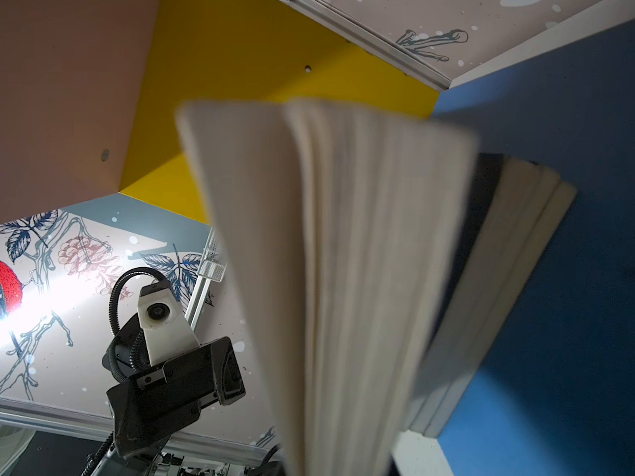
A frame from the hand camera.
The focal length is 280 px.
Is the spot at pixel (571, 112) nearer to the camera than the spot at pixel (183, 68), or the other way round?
spot at pixel (571, 112)
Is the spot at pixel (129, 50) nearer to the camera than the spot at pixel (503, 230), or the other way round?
spot at pixel (503, 230)
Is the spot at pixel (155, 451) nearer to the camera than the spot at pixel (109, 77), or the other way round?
spot at pixel (109, 77)
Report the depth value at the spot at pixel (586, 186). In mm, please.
106
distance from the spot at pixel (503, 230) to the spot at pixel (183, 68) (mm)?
276
